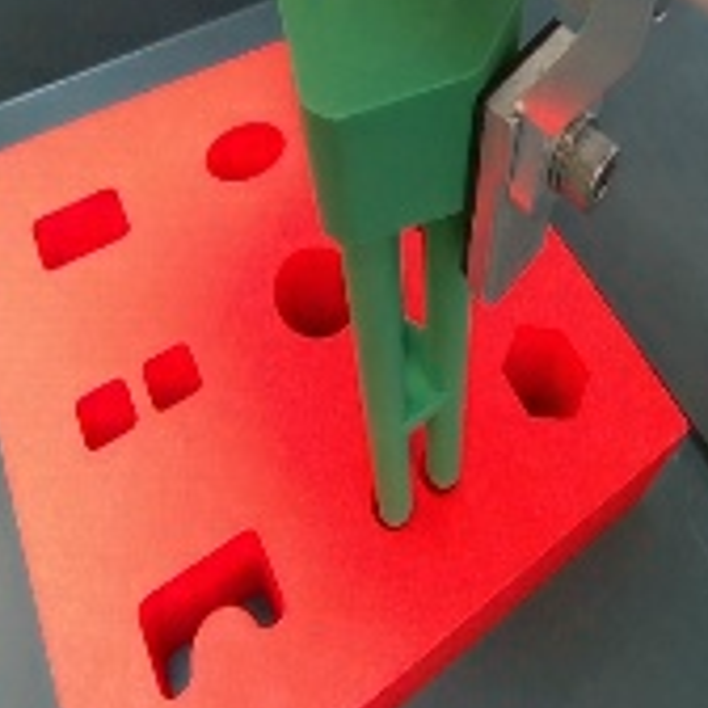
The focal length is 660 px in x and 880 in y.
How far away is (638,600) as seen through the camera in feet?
0.904

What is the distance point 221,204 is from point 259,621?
0.430 ft

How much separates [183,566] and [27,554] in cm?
5.0

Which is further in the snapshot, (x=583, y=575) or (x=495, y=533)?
(x=583, y=575)

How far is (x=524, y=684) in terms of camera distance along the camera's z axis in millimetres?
260

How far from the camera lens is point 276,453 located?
0.788 ft

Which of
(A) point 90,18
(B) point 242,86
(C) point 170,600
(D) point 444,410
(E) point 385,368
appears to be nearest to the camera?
(E) point 385,368

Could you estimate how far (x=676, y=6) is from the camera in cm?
31.3

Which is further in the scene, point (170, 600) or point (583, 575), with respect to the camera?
point (583, 575)

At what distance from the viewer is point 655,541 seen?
0.287m

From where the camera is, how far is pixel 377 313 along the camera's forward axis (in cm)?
15.8

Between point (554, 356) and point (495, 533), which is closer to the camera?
point (495, 533)

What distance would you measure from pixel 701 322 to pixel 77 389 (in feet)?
0.893

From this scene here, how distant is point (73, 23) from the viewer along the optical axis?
37.5 cm

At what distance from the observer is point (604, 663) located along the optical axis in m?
0.265

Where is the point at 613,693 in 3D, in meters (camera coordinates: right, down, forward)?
(0.103, 0.101, 0.260)

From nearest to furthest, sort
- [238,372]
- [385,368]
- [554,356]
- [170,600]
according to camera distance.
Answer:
[385,368] < [170,600] < [238,372] < [554,356]

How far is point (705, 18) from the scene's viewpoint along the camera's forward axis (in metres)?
0.304

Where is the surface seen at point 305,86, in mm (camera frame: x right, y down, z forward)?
(-8, -34, 111)

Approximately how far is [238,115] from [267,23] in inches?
5.20

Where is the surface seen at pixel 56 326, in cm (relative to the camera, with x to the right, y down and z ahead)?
(-11.4, -0.8, 25.7)

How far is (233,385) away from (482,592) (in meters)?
0.106

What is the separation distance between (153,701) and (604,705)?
0.555 feet
